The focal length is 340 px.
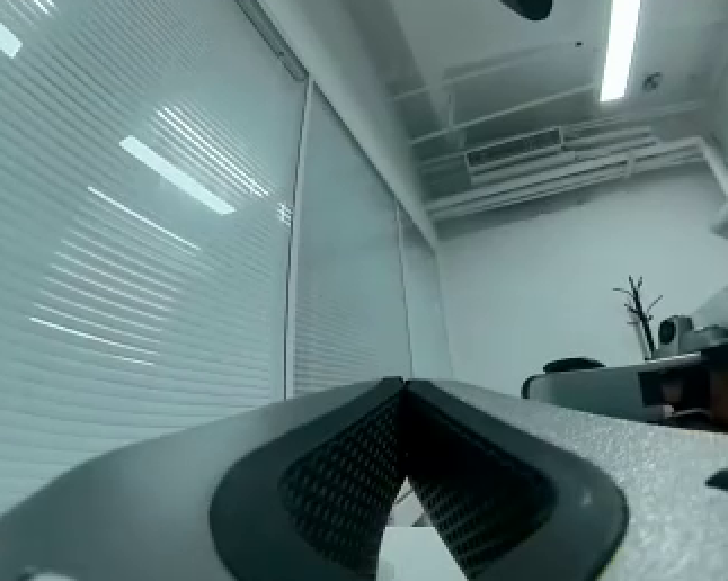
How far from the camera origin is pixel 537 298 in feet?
9.965

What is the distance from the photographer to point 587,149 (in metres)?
2.695

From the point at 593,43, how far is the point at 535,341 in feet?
9.050

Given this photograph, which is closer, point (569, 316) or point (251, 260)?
point (251, 260)

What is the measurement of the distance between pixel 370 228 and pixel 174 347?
1297mm

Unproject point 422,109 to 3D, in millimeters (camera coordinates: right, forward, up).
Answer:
(540, 2856, 1715)

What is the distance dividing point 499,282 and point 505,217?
2.539 ft

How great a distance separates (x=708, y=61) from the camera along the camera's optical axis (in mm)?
1748

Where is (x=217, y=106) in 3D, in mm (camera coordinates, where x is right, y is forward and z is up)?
(-429, 831, 495)

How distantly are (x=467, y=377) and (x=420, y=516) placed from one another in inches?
73.42

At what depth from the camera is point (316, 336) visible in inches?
45.25

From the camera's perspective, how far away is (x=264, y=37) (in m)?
1.062

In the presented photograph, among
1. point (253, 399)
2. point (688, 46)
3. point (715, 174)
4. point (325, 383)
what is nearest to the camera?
point (253, 399)

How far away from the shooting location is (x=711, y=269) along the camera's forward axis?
2269mm

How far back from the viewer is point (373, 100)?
2239mm

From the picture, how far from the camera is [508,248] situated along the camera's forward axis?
10.894 feet

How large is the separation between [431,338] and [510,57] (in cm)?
245.8

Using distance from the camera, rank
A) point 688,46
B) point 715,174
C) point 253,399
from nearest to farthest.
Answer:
point 253,399 → point 688,46 → point 715,174

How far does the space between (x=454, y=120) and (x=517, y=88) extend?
2.278ft

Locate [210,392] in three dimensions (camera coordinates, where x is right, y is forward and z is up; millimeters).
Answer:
(-333, 733, -232)

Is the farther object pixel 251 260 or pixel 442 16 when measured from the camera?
pixel 442 16

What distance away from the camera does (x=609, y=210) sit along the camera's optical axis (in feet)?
9.488

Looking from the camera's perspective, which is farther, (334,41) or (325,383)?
(334,41)
